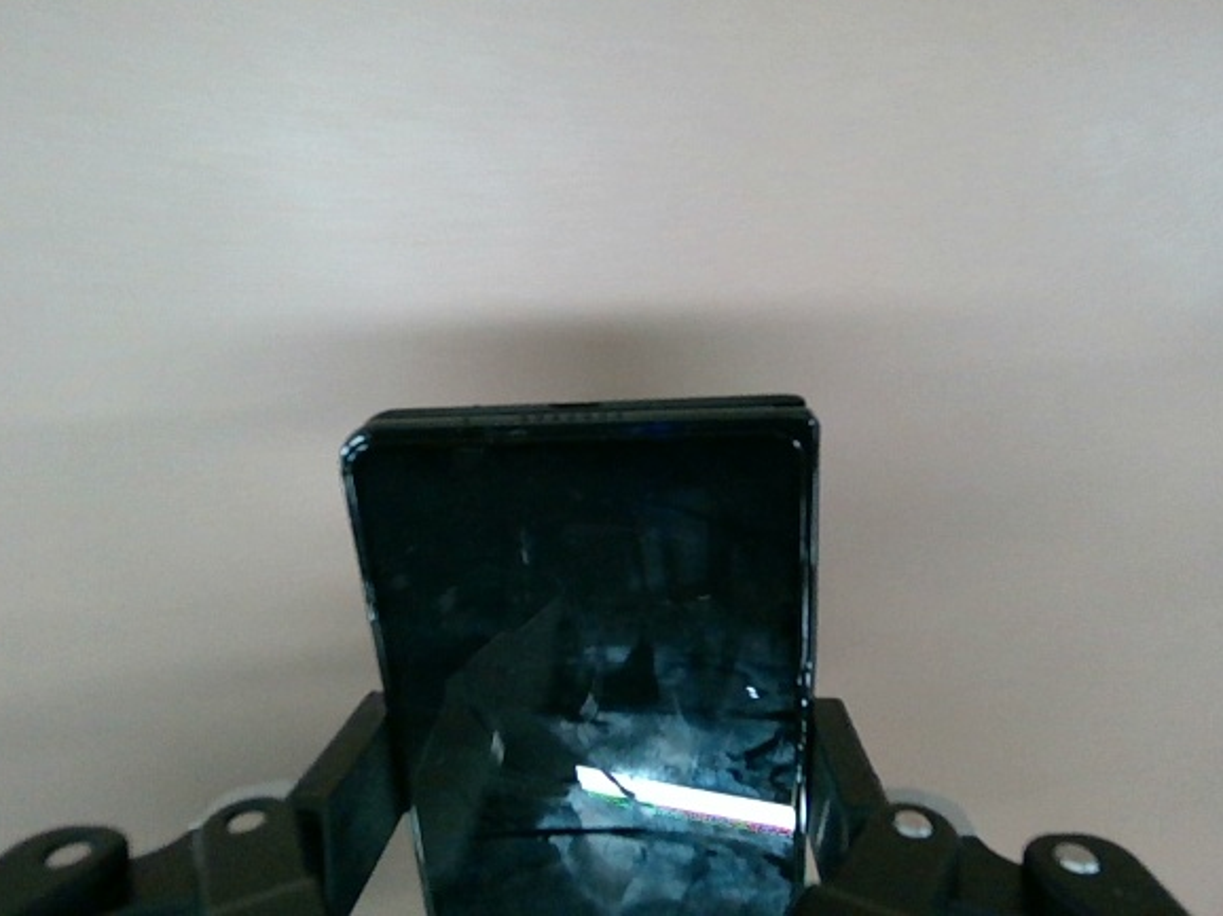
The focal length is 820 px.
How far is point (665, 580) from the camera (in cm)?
12.9
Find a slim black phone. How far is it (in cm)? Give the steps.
Pixel: (591, 572)
Edge pixels: (379, 655), (811, 655)
Size in the image = 811 − 379 = 432 px
Real size ≈ 7.1 cm
Depth = focal length × real size ÷ size in the image = 820 × 7.1 ÷ 432 = 13.5 cm
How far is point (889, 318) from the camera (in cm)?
25.0
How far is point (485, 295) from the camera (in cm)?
22.9
